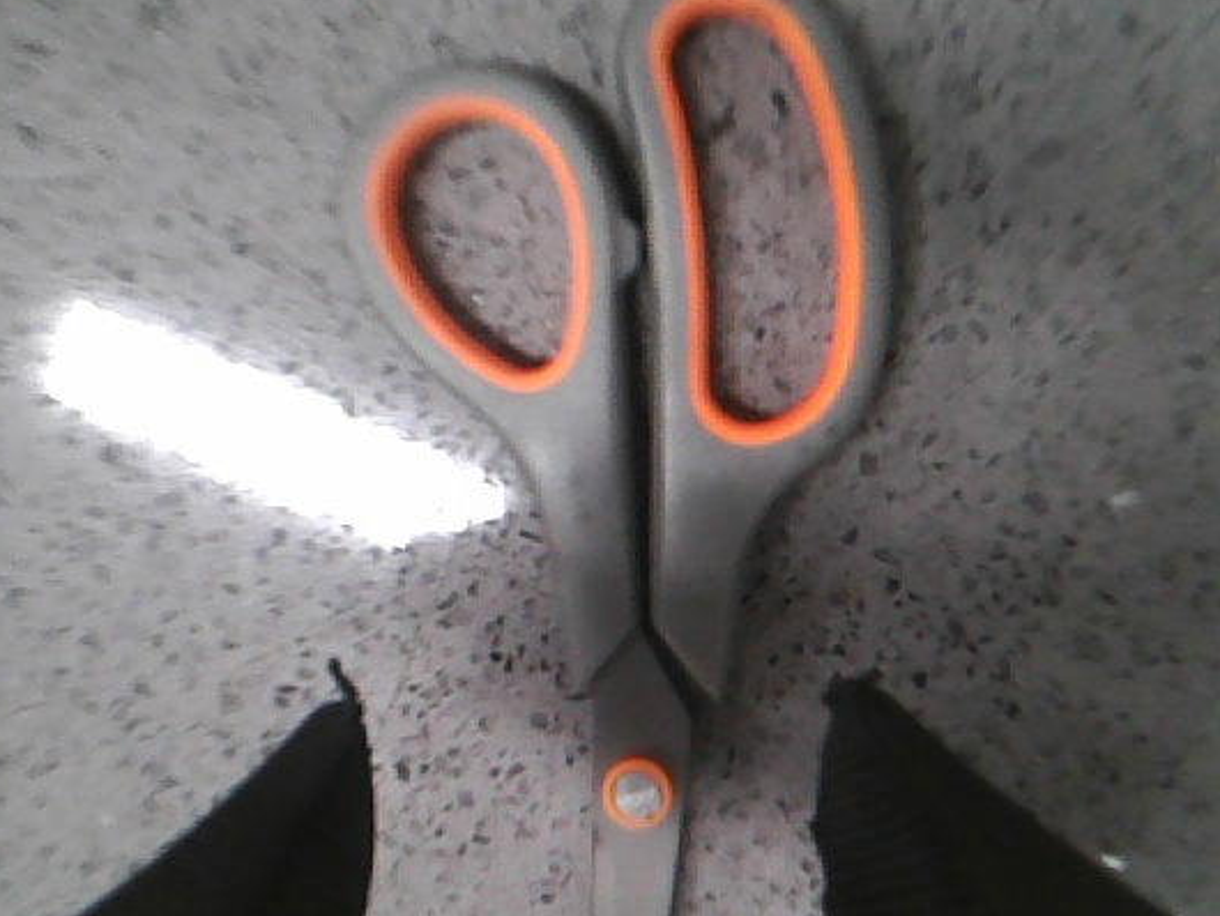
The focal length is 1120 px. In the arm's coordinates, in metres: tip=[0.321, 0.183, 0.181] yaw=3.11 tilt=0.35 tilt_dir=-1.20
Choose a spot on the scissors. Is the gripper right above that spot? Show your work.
Scissors: pixel (647, 537)
Where the gripper would land: (659, 669)
Error right in the image ≈ -0.001 m
Error up in the image ≈ 0.020 m
Image right, in the arm's axes = (cos(yaw), sin(yaw)) = (cos(3.11), sin(3.11)) = (-1.000, 0.032)
Image up, in the arm's axes = (-sin(yaw), cos(yaw)) = (-0.032, -1.000)
Move = error right × image right + error up × image up = -0.001 × (-1.000, 0.032) + 0.020 × (-0.032, -1.000) = (0.000, -0.020) m
Goal = tip + move = (0.321, 0.183) + (0.000, -0.020) = (0.321, 0.163) m
Length of the move = √(0.000² + (-0.020)²) = 0.02000 m
Lined up (within 0.02 m)? 0.02000 ≥ 0.02, so no
